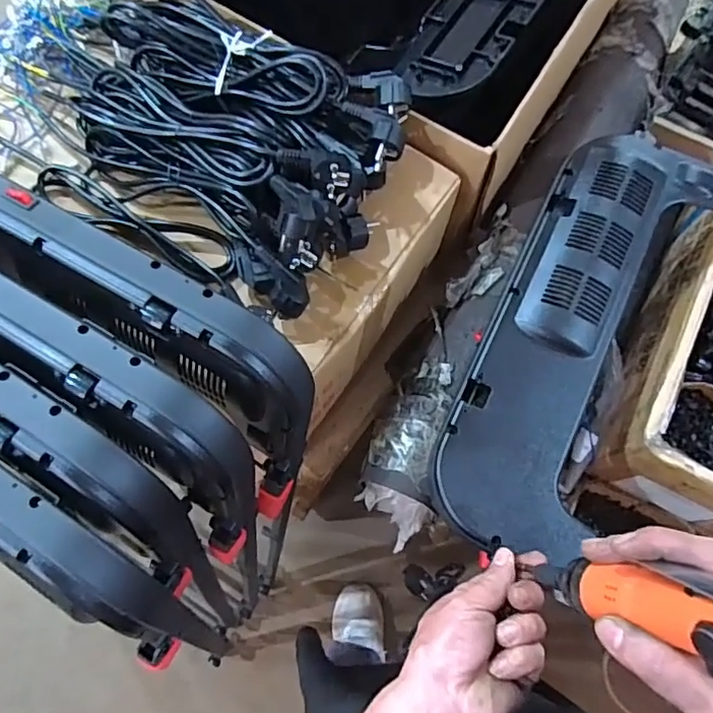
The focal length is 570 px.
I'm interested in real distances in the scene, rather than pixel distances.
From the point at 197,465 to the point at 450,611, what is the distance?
0.743 feet

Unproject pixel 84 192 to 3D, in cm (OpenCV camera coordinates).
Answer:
(-28.7, -17.3, 59.9)

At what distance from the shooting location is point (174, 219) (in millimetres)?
630

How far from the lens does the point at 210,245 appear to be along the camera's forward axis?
1.991ft

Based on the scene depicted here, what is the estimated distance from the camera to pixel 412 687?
41.5 centimetres

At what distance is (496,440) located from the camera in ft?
1.81

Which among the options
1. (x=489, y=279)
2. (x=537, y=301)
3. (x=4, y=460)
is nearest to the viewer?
(x=4, y=460)

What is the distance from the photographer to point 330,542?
1.37 meters

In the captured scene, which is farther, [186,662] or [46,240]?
[186,662]

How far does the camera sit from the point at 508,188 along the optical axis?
2.371ft

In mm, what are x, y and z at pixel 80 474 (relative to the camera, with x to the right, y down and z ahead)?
(-201, 86, 410)

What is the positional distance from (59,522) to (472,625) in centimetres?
31.2

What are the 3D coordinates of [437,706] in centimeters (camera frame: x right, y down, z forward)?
(5.7, 24.7, 40.4)

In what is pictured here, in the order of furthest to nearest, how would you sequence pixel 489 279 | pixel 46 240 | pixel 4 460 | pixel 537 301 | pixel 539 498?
pixel 489 279 > pixel 537 301 > pixel 539 498 > pixel 46 240 > pixel 4 460

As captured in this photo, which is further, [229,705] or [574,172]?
[229,705]

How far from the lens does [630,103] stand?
744 millimetres

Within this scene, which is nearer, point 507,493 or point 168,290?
point 168,290

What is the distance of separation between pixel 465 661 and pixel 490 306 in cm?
36.2

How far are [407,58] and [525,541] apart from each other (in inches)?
21.31

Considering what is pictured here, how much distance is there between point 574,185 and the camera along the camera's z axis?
0.63m

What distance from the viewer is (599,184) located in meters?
0.63

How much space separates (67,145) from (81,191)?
6.9 cm

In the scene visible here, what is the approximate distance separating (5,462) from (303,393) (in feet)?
0.75
